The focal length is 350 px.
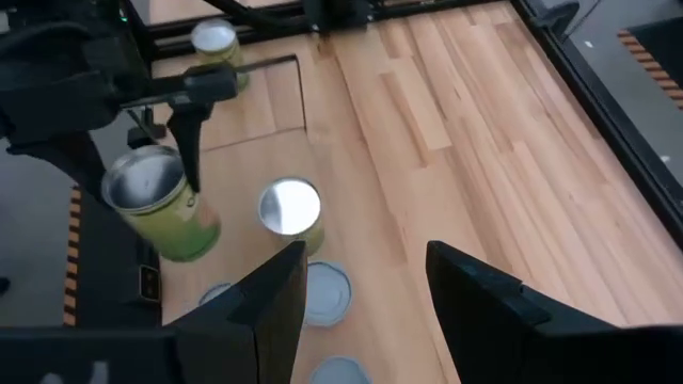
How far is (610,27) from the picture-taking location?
1.954 metres

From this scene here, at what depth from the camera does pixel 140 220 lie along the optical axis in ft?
0.906

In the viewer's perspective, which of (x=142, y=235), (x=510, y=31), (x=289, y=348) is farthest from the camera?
(x=510, y=31)

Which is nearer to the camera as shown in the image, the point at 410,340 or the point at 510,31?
the point at 410,340

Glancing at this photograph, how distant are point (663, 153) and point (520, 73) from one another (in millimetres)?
1511

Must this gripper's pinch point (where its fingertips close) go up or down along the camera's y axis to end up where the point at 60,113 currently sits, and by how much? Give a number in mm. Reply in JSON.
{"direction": "up", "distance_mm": 65}

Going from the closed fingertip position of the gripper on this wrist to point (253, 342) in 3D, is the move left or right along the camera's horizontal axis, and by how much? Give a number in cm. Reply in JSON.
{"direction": "left", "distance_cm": 2.5}

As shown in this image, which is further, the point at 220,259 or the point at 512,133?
the point at 512,133

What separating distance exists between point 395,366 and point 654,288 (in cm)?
37.9

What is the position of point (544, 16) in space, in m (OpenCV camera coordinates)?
(0.398, -0.343, 0.660)

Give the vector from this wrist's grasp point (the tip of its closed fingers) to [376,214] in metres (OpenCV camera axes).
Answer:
(0.045, 0.012, 0.404)

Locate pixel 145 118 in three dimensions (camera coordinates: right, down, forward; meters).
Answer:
(-0.326, -0.127, 0.579)

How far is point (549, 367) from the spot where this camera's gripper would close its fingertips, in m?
0.060

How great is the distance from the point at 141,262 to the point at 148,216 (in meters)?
0.206

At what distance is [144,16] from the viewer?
0.689 m

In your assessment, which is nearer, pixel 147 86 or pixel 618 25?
pixel 147 86

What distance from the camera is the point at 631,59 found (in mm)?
1846

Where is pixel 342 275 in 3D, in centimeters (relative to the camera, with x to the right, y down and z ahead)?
(0.3, 8.3, 35.0)

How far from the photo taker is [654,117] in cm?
167.7

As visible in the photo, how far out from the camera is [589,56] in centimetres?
185.5

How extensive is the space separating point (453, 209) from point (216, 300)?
49.1cm

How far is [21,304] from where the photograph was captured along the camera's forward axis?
1.236 m

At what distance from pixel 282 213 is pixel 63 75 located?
216 millimetres

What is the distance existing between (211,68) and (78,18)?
0.261 feet

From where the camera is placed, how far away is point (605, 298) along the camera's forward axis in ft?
1.533

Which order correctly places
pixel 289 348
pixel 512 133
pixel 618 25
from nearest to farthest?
pixel 289 348
pixel 512 133
pixel 618 25

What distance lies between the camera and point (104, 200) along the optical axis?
0.277m
